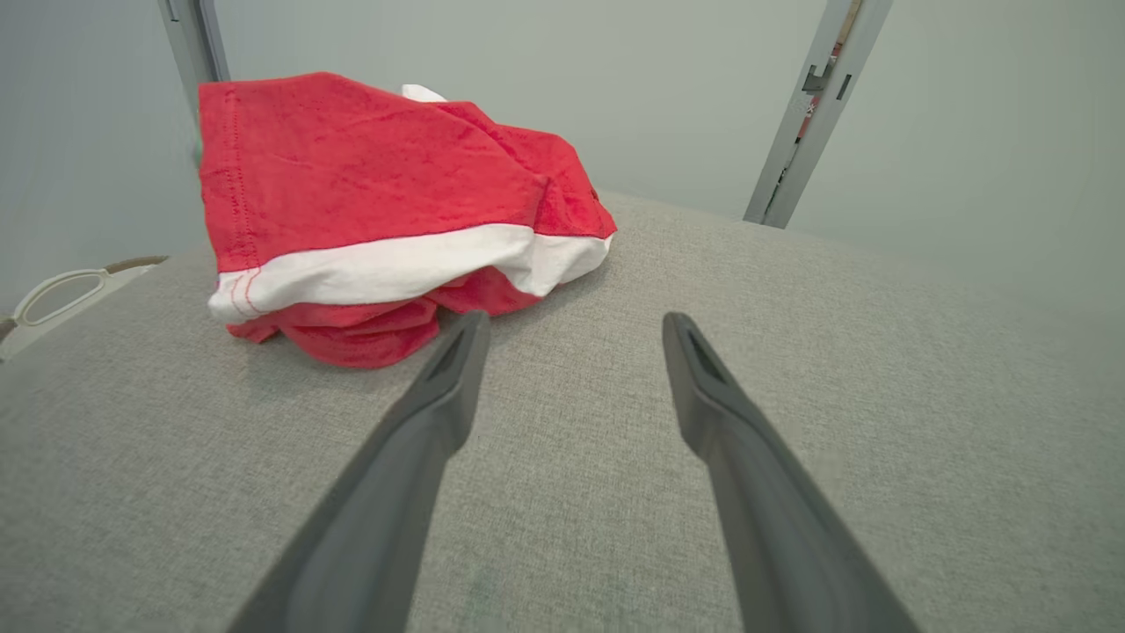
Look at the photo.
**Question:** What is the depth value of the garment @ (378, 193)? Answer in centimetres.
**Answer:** 20.6cm.

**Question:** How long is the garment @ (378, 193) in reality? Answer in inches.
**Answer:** 8.4in.

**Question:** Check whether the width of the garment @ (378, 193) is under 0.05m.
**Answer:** No.

